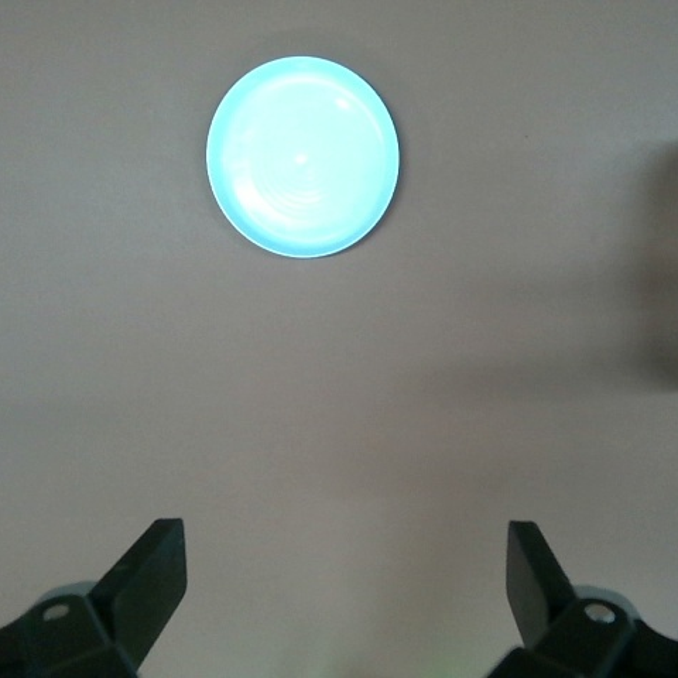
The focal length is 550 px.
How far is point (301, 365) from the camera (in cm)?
58.1
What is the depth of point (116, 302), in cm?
57.1
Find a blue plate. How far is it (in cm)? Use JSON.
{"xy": [301, 144], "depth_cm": 53.4}
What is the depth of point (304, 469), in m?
0.604
